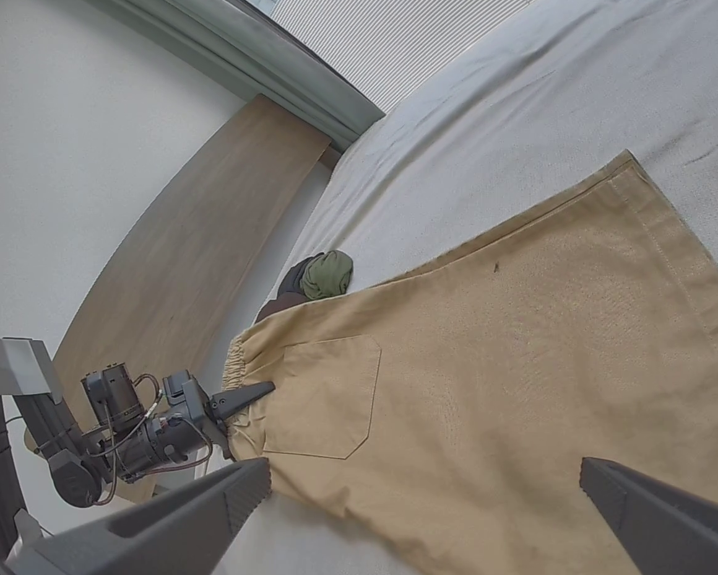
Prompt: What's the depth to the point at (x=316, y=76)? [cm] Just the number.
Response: 116.3

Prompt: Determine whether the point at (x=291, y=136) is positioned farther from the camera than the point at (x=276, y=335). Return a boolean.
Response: true

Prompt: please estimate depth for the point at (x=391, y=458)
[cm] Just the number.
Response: 22.1

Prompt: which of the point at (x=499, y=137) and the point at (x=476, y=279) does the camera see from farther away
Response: point at (x=499, y=137)

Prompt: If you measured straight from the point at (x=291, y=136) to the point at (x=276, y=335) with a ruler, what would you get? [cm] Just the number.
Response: 118.5

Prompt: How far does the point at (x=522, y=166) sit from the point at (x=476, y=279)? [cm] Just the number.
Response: 14.5

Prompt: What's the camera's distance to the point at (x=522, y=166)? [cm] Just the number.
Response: 29.9

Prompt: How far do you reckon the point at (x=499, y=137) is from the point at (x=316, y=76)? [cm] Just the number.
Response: 107.6

